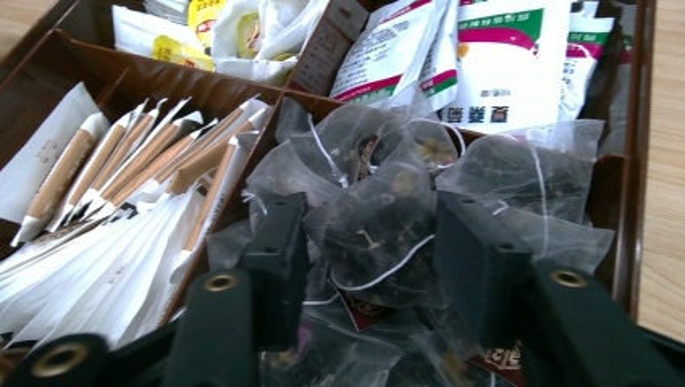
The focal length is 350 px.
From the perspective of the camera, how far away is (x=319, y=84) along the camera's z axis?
180 mm

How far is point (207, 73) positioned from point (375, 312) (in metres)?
0.123

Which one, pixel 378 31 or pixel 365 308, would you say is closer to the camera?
pixel 365 308

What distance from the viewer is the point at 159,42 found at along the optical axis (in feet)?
0.577

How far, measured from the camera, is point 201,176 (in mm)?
135

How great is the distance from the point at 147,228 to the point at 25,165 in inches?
3.13

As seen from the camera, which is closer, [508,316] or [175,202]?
[508,316]

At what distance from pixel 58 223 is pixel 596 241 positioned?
0.207 m

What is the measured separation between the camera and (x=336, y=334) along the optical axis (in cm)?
11.2

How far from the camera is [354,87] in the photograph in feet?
0.556

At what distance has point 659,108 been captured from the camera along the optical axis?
0.596 feet

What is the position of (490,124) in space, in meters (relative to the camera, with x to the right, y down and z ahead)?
(0.062, -0.029, 0.147)

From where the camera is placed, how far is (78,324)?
0.119 meters

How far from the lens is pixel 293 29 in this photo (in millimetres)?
165

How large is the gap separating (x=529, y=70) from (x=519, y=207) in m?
0.065

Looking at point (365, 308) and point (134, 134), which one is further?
point (134, 134)

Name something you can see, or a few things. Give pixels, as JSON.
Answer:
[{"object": "dark mesh tea bag", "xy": [380, 234]}]

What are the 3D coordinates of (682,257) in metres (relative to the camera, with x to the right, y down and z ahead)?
(0.149, 0.028, 0.153)
